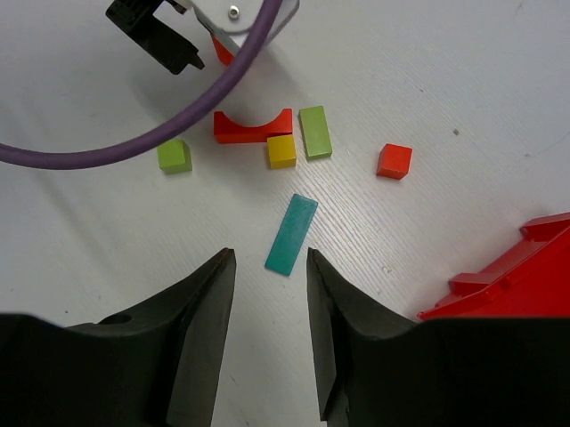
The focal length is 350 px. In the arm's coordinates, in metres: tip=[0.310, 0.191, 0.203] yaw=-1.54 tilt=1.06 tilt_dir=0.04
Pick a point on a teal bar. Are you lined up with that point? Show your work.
Teal bar: at (291, 233)
Where the gripper would land if it went straight down: (282, 270)
Offset right in the picture ≈ 0.008 m
Offset up in the picture ≈ 0.035 m
Picture right, in the arm's axes = (cos(yaw), sin(yaw)) = (cos(-1.54), sin(-1.54)) = (0.031, -1.000)
Picture up, in the arm's axes = (-sin(yaw), cos(yaw)) = (1.000, 0.031)
Move = offset right × picture right + offset up × picture up = 0.008 × (0.031, -1.000) + 0.035 × (1.000, 0.031) = (0.035, -0.007) m
New position = tip + move = (0.310, 0.191) + (0.035, -0.007) = (0.345, 0.184) m
Length of the move = √(0.035² + (-0.007)²) = 0.036 m
Lined up (within 0.02 m)? 0.036 ≥ 0.02, so no
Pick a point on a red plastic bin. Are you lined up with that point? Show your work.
Red plastic bin: at (508, 285)
Where the gripper would land if it went straight down: (282, 270)
Offset right in the picture ≈ 0.169 m
Offset up in the picture ≈ -0.012 m
Picture right, in the arm's axes = (cos(yaw), sin(yaw)) = (cos(-1.54), sin(-1.54)) = (0.031, -1.000)
Picture up, in the arm's axes = (-sin(yaw), cos(yaw)) = (1.000, 0.031)
Move = offset right × picture right + offset up × picture up = 0.169 × (0.031, -1.000) + (-0.012) × (1.000, 0.031) = (-0.007, -0.169) m
New position = tip + move = (0.310, 0.191) + (-0.007, -0.169) = (0.303, 0.022) m
Length of the move = √((-0.007)² + (-0.169)²) = 0.169 m
Lined up (within 0.02 m)? 0.169 ≥ 0.02, so no
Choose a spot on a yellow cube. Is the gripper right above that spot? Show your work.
Yellow cube: at (282, 149)
Where the gripper would land if it went straight down: (282, 270)
Offset right in the picture ≈ -0.001 m
Offset up in the picture ≈ 0.111 m
Picture right, in the arm's axes = (cos(yaw), sin(yaw)) = (cos(-1.54), sin(-1.54)) = (0.031, -1.000)
Picture up, in the arm's axes = (-sin(yaw), cos(yaw)) = (1.000, 0.031)
Move = offset right × picture right + offset up × picture up = -0.001 × (0.031, -1.000) + 0.111 × (1.000, 0.031) = (0.111, 0.004) m
New position = tip + move = (0.310, 0.191) + (0.111, 0.004) = (0.421, 0.195) m
Length of the move = √(0.111² + 0.004²) = 0.111 m
Lined up (within 0.02 m)? 0.111 ≥ 0.02, so no
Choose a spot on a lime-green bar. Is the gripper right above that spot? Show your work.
Lime-green bar: at (313, 132)
Where the gripper would land if it went straight down: (282, 270)
Offset right in the picture ≈ 0.030 m
Offset up in the picture ≈ 0.133 m
Picture right, in the arm's axes = (cos(yaw), sin(yaw)) = (cos(-1.54), sin(-1.54)) = (0.031, -1.000)
Picture up, in the arm's axes = (-sin(yaw), cos(yaw)) = (1.000, 0.031)
Move = offset right × picture right + offset up × picture up = 0.030 × (0.031, -1.000) + 0.133 × (1.000, 0.031) = (0.134, -0.026) m
New position = tip + move = (0.310, 0.191) + (0.134, -0.026) = (0.444, 0.165) m
Length of the move = √(0.134² + (-0.026)²) = 0.136 m
Lined up (within 0.02 m)? 0.136 ≥ 0.02, so no
